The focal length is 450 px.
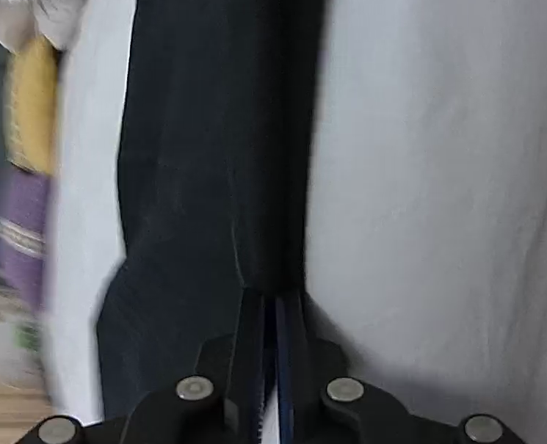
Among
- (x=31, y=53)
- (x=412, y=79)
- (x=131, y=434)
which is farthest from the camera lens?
(x=31, y=53)

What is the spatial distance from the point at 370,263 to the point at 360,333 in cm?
1.8

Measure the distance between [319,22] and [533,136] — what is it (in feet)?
0.248

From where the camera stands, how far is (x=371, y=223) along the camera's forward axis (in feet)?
0.355

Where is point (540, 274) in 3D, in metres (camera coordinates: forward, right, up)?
(0.075, 0.050, -0.011)

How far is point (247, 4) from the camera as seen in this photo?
0.412 ft

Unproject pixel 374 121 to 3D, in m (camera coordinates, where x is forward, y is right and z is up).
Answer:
(0.107, 0.025, 0.024)

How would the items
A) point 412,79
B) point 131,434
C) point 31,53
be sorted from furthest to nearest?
point 31,53 > point 412,79 > point 131,434

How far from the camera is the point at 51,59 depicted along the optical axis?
1139mm

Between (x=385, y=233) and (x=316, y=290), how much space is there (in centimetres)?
3.0

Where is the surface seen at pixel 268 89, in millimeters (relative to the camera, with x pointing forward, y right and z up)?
(127, -1, 38)

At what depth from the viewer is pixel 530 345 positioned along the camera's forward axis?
7.5 cm

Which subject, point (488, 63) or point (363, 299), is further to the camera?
point (363, 299)

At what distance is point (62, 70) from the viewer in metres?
1.168

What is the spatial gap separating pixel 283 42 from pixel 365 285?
0.074 meters

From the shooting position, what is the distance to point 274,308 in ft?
0.412

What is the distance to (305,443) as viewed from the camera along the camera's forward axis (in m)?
0.075

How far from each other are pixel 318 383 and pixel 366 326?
0.026 meters

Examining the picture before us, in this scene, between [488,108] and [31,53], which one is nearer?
[488,108]

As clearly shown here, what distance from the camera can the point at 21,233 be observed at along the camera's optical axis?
4.310 ft

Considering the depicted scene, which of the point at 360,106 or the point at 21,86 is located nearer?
the point at 360,106

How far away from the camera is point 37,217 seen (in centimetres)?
129.0

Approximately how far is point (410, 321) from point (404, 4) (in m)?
0.074
